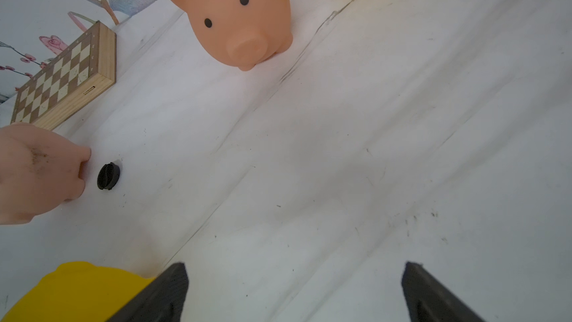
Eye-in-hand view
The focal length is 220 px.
gap between jaw tips and the pink pig @ (31, 161) in inches? Just the number. 14.4
